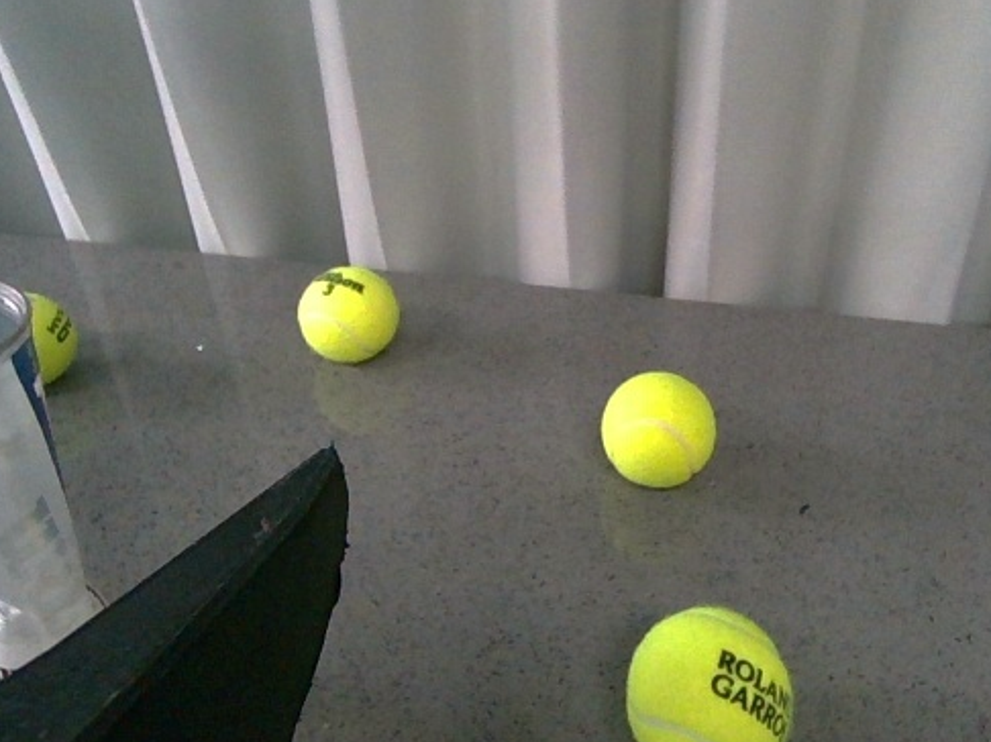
Give the fingertip-relative position of the ball at pixel (712, 704), gripper frame. (in mm) Answer in a sentence.
Answer: You'd move 31 mm right, 210 mm down and 107 mm forward.
